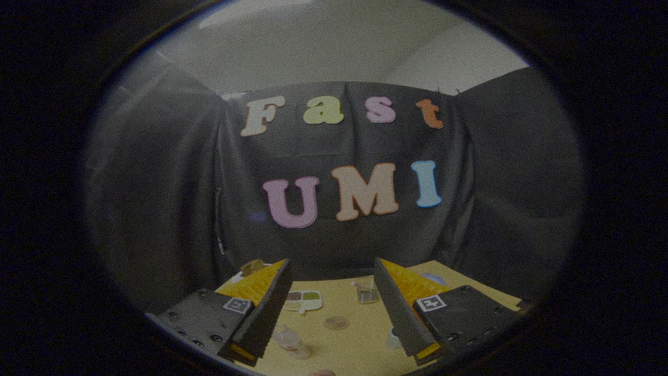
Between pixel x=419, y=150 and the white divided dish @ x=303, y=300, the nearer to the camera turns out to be the white divided dish @ x=303, y=300.
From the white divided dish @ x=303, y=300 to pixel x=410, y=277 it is 605 mm.
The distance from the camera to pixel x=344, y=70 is 1459 mm.
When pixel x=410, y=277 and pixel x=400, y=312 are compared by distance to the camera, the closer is pixel x=400, y=312.
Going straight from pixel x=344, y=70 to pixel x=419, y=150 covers 1494 mm.
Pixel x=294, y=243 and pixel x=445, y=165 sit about 1056 mm from each other.
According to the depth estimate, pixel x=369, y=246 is 878 mm from the camera.
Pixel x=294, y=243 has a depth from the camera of 853 mm.
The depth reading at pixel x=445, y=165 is 936 mm.
